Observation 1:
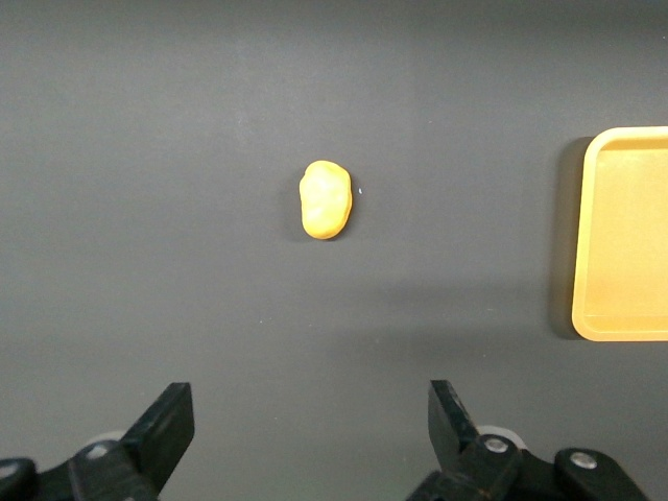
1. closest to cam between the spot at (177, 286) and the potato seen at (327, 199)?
The potato seen at (327, 199).
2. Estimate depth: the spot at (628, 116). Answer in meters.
0.491 metres.
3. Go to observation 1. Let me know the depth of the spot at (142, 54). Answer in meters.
0.497 metres.
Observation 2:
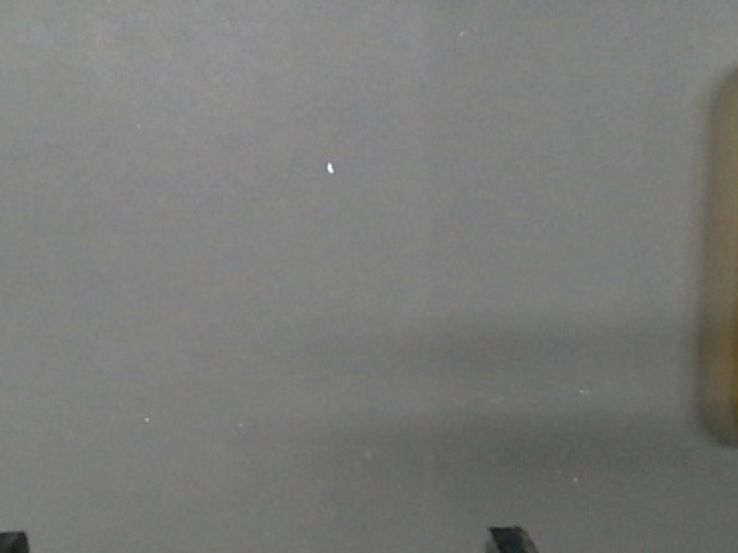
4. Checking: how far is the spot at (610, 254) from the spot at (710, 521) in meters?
0.208 metres.
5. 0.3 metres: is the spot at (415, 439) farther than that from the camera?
Yep.
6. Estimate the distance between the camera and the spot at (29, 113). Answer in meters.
0.506 metres.
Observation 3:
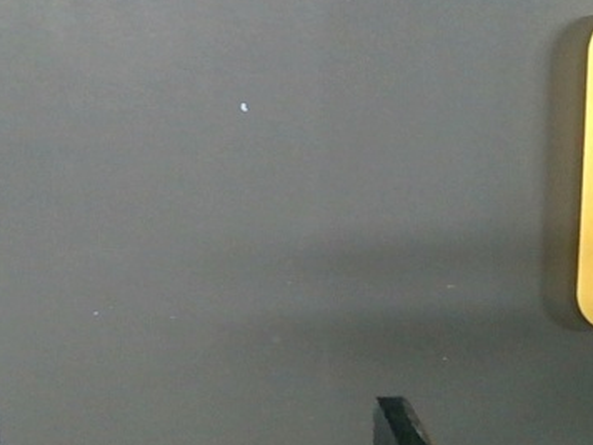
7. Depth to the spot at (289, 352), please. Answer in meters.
0.571 metres.
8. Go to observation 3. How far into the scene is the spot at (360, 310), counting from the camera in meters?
0.568 metres.
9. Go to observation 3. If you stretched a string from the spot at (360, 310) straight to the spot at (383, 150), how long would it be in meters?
0.139 metres.
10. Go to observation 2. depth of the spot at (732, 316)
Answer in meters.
0.544 metres.
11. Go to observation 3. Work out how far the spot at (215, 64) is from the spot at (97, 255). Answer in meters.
0.191 metres.
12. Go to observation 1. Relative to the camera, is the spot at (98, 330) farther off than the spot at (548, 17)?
Yep.
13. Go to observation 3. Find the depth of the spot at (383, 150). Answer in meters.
0.542 metres.
